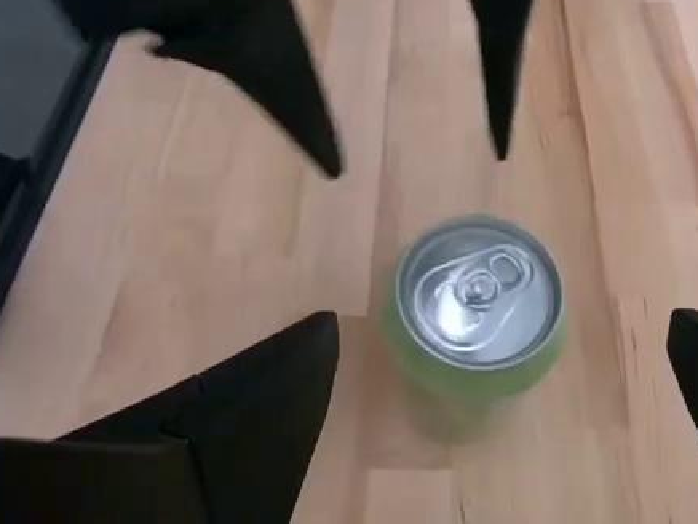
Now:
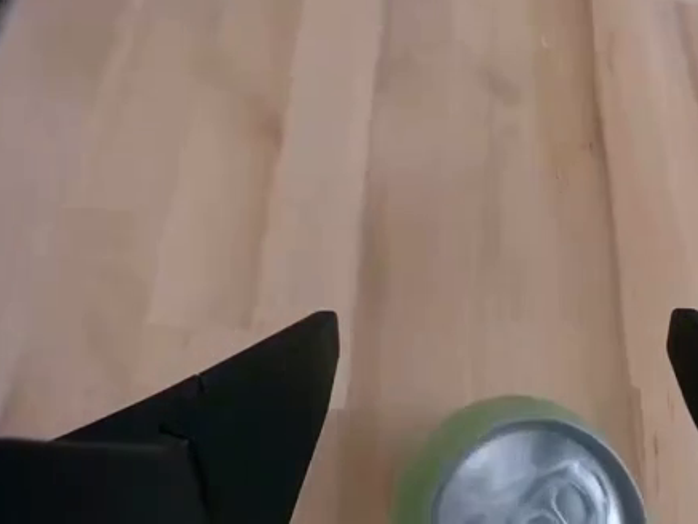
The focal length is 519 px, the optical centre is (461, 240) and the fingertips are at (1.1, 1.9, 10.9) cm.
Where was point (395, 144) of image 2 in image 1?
[406, 120]
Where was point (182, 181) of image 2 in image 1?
[240, 154]
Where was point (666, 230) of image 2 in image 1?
[637, 176]
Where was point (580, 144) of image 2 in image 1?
[560, 112]
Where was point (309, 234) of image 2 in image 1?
[337, 183]
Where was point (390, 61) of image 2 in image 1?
[400, 59]
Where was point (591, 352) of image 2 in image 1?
[572, 267]
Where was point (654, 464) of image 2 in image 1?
[632, 355]
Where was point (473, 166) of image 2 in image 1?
[469, 133]
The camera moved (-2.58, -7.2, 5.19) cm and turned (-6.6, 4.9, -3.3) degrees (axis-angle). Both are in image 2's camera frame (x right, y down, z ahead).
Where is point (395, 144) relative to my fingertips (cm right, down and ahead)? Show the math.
Match in image 1: (406, 120)
Lens distortion: small
Without the rotation = (406, 120) rotated by (6.6, -4.9, 3.3) degrees = (367, 49)
Disparity in y = 49 − 144 = -95 px
Pixels from centre = 49 − 240 = -191 px
Depth = (focal length × move down − pixels from centre × move ahead) ÷ disparity = (519 × (-7.2) − (-191) × 5.19) ÷ (-95) = (-3736.8 − (-991.29)) ÷ (-95) = -2745.51 ÷ (-95) = 28.9 cm
Right of the camera = (x − centre x) × depth ÷ focal length = (395 − 461) × 28.9 ÷ 519 = -3.7 cm
Down from the camera = (y − centre y) × depth ÷ focal length = (144 − 240) × 28.9 ÷ 519 = -5.3 cm
From the fingertips = (right, down, depth) − fingertips = (-3.7, -5.3, 28.9) − (1.1, 1.9, 10.9) = (-4.8, -7.2, 18.0) cm
Between the fingers? no
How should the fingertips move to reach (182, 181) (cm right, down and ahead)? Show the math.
Match in image 1: (240, 154)
Lens distortion: small
Without the rotation = (240, 154) rotated by (6.6, -4.9, 3.3) degrees = (186, 71)
Disparity in y = 71 − 181 = -110 px
Pixels from centre = 71 − 240 = -169 px
Depth = (focal length × move down − pixels from centre × move ahead) ÷ disparity = (519 × (-7.2) − (-169) × 5.19) ÷ (-110) = (-3736.8 − (-877.11)) ÷ (-110) = -2859.69 ÷ (-110) = 26.0 cm
Right of the camera = (x − centre x) × depth ÷ focal length = (182 − 461) × 26.0 ÷ 519 = -14.0 cm
Down from the camera = (y − centre y) × depth ÷ focal length = (181 − 240) × 26.0 ÷ 519 = -3.0 cm
From the fingertips = (right, down, depth) − fingertips = (-14.0, -3.0, 26.0) − (1.1, 1.9, 10.9) = (-15.1, -4.9, 15.1) cm
Between the fingers? no
